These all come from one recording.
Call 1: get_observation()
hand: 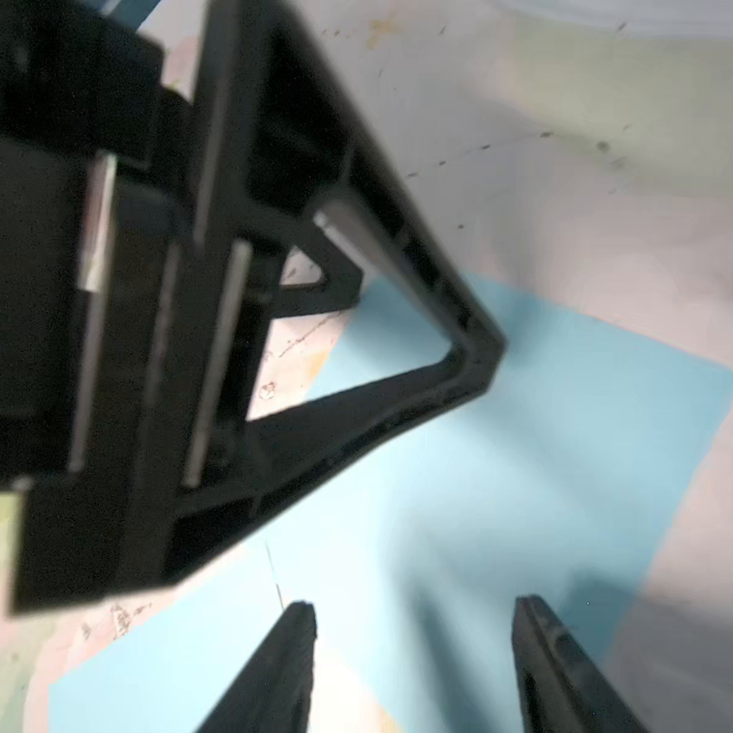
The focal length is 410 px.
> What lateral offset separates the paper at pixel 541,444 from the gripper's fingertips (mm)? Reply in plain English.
Lining my fingers up with the paper at pixel 541,444 takes a sideways move of 38 millimetres right.
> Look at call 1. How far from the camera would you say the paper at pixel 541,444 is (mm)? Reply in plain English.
From where the picture was taken, the paper at pixel 541,444 is about 117 millimetres away.
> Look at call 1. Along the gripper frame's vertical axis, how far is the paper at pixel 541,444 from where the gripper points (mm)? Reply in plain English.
In the tool frame, the paper at pixel 541,444's up/down displacement from the approach line is 20 millimetres up.
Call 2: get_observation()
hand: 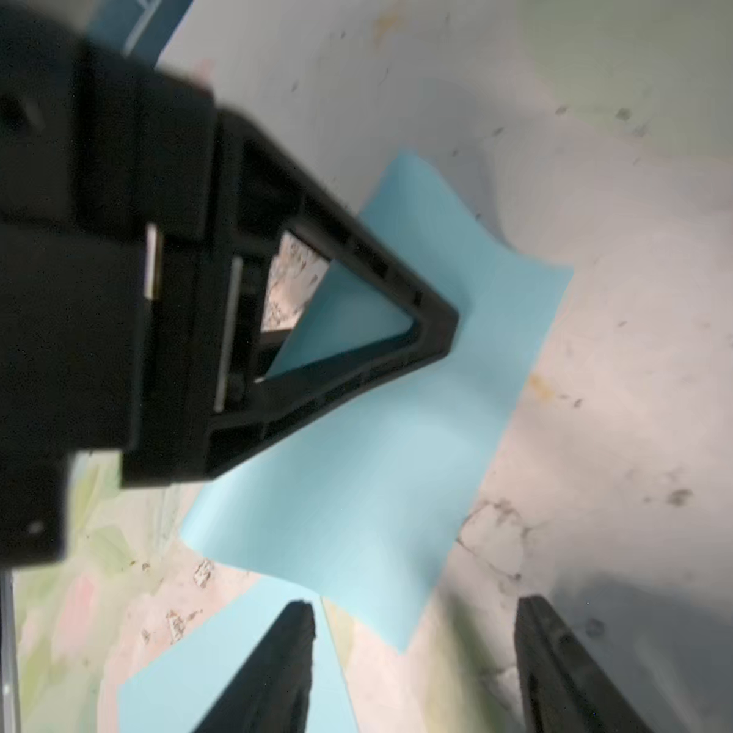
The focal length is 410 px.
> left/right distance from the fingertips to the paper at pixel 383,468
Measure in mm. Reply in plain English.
Compared with the fingertips, the paper at pixel 383,468 sits off to the side by 7 millimetres left.
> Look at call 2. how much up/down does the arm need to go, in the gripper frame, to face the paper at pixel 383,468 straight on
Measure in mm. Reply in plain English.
In the gripper frame, the vertical correction needed to align with the paper at pixel 383,468 is 9 millimetres up.
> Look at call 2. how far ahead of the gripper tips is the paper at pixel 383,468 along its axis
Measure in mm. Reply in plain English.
The approach depth from the fingertips to the paper at pixel 383,468 is about 38 millimetres.
